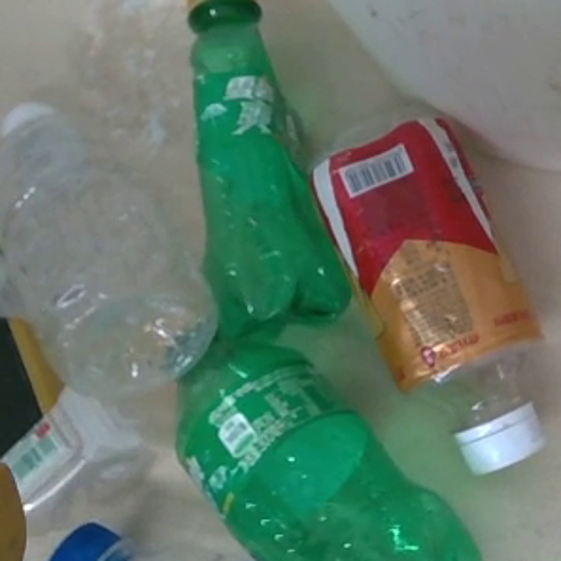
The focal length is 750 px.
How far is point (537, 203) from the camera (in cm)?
31.3
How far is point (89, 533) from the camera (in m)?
0.29
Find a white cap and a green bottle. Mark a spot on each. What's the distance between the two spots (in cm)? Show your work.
White cap: at (492, 446), depth ≈ 26.0 cm
Green bottle: at (272, 267), depth ≈ 26.5 cm
Offset across the image ≈ 9.9 cm
Depth offset = 26.5 - 26.0 = 0.5 cm
Straight-line distance = √(offset across the image² + depth offset²) = √(9.9² + 0.5²) = 9.9 cm
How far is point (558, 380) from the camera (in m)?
0.30
